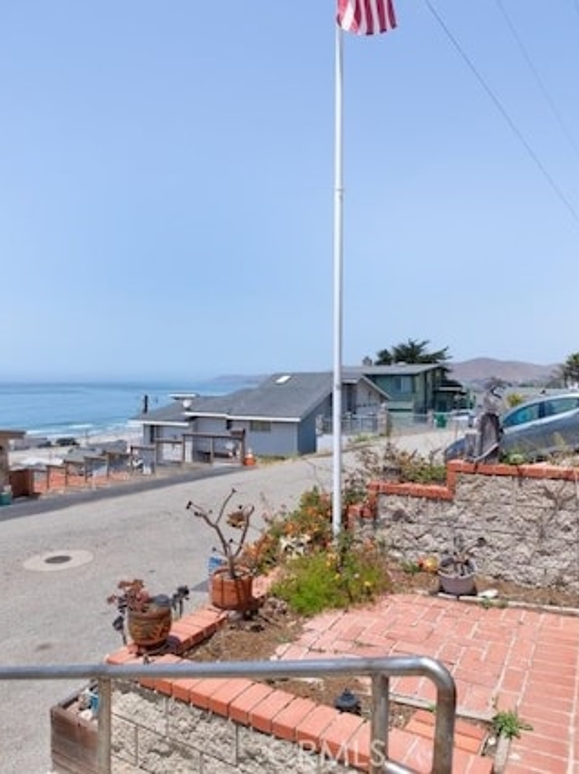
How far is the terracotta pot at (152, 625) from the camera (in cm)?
368.9
